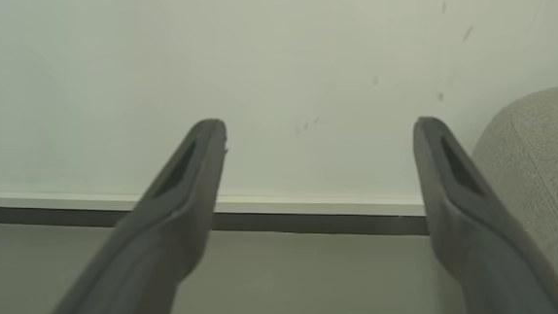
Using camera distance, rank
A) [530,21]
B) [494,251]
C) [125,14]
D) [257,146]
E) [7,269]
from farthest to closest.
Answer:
[7,269]
[257,146]
[125,14]
[530,21]
[494,251]

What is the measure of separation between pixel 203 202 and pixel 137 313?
1.06 inches

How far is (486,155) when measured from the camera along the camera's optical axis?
0.476 meters

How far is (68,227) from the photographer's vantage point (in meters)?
0.916

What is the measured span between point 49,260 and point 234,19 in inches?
20.95

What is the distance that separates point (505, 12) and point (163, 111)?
509 mm

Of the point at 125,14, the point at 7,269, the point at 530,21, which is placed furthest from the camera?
the point at 7,269

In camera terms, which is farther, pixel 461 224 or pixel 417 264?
pixel 417 264

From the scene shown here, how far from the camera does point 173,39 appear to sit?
0.671 meters

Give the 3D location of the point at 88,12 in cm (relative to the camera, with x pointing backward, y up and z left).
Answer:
(-67.5, 20.4, 26.6)

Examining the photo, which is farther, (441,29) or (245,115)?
(245,115)

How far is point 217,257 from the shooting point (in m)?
0.804

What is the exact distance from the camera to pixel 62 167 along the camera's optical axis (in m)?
0.840

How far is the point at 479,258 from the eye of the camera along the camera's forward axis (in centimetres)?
7.1

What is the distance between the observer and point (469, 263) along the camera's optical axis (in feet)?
0.242

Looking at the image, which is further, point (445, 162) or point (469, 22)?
point (469, 22)

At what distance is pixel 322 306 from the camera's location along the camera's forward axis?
693 mm

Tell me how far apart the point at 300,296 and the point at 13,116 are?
54.0 centimetres

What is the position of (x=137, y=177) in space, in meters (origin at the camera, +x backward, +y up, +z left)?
(-0.819, -0.032, 0.235)

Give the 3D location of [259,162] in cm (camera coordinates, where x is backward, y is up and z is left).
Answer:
(-75.8, -0.8, 3.3)

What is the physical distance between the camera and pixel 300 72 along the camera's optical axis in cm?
65.8

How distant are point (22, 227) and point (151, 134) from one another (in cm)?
35.8

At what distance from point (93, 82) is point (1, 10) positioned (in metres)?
0.159
